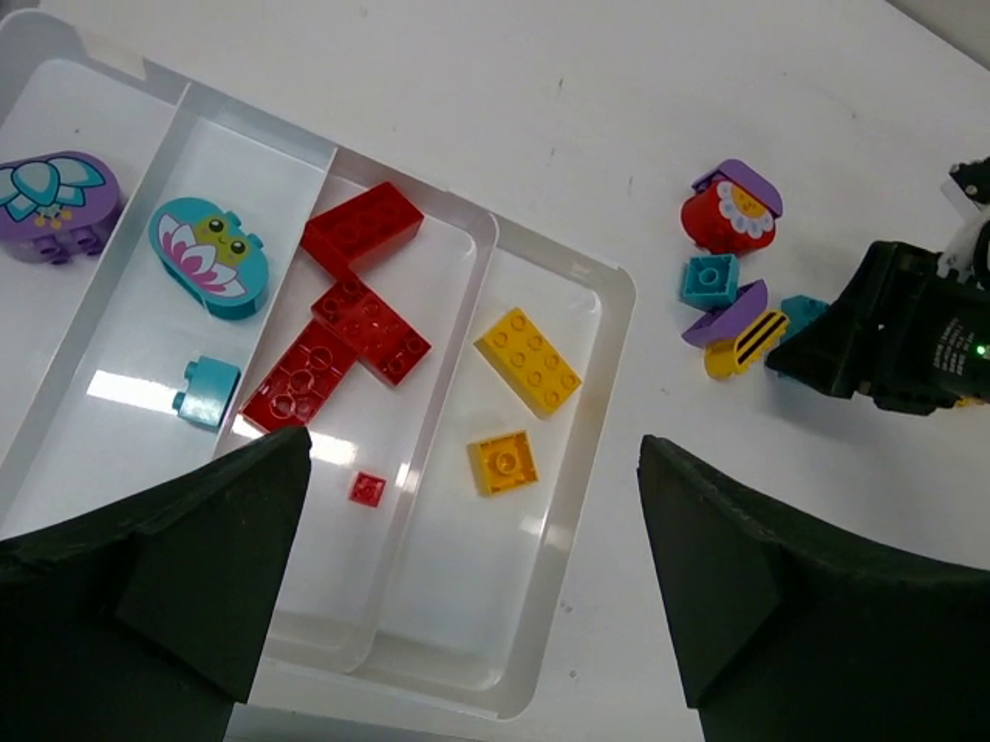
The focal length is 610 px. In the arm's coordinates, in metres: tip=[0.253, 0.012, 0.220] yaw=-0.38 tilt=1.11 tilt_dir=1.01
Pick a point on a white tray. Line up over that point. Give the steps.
White tray: pixel (604, 401)
Spot straight below the gripper: (353, 471)
Gap right in the image ≈ 0.145 m
Gap up in the image ≈ 0.046 m
Image right, in the arm's axes = (cos(yaw), sin(yaw)) = (cos(-0.38), sin(-0.38)) = (0.929, -0.371)
Image up, in the arm's axes = (-sin(yaw), cos(yaw)) = (0.371, 0.929)
Move = gap right × image right + gap up × image up = 0.145 × (0.929, -0.371) + 0.046 × (0.371, 0.929) = (0.152, -0.011) m
Target = tip + move = (0.253, 0.012) + (0.152, -0.011) = (0.405, 0.001) m
Length of the move = √(0.152² + (-0.011)²) = 0.152 m
Already lined up (within 0.02 m)? 0.152 ≥ 0.02, so no
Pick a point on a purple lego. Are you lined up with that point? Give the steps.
Purple lego: pixel (56, 203)
Spot straight below the gripper: (353, 471)
Gap right in the image ≈ -0.151 m
Gap up in the image ≈ 0.121 m
Image right, in the arm's axes = (cos(yaw), sin(yaw)) = (cos(-0.38), sin(-0.38)) = (0.929, -0.371)
Image up, in the arm's axes = (-sin(yaw), cos(yaw)) = (0.371, 0.929)
Move = gap right × image right + gap up × image up = -0.151 × (0.929, -0.371) + 0.121 × (0.371, 0.929) = (-0.095, 0.168) m
Target = tip + move = (0.253, 0.012) + (-0.095, 0.168) = (0.158, 0.180) m
Length of the move = √((-0.095)² + 0.168²) = 0.193 m
Lined up (within 0.02 m)? 0.193 ≥ 0.02, so no
